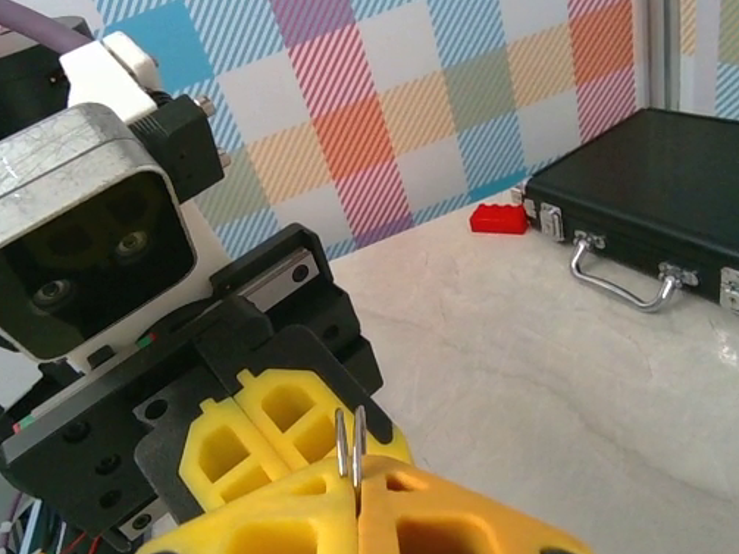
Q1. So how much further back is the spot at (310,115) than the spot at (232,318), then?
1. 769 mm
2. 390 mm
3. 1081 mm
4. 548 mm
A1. 4

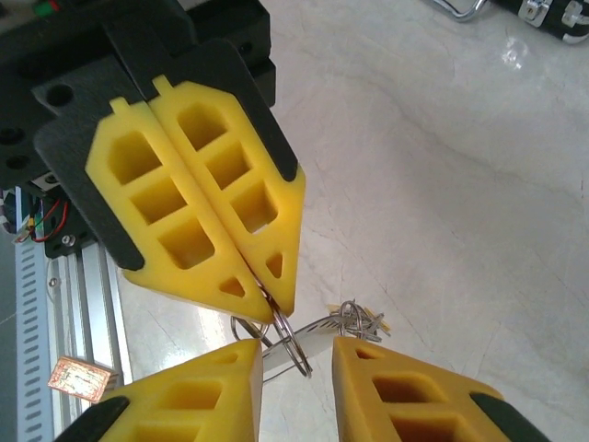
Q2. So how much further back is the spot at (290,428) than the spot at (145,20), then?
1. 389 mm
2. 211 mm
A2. 2

